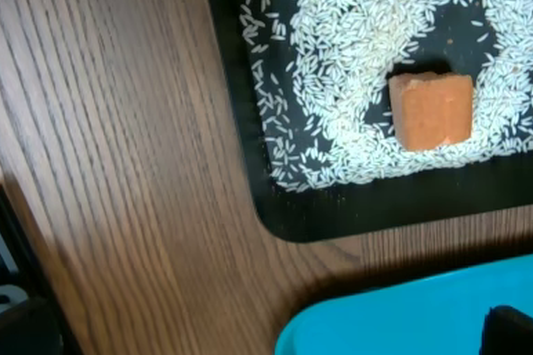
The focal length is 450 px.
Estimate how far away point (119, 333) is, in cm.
30.9
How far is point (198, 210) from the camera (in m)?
0.271
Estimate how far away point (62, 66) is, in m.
0.234
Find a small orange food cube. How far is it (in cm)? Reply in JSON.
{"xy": [430, 96], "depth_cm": 22.1}
